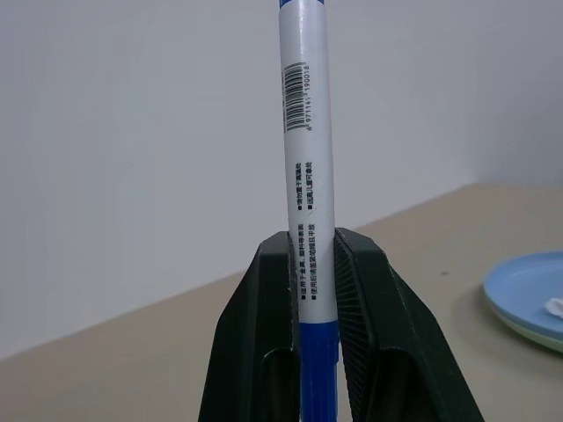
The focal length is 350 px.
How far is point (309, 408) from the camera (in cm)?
9.3
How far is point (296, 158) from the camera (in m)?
0.090
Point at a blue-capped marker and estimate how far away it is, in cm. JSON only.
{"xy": [308, 136], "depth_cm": 8.9}
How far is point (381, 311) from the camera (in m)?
0.063
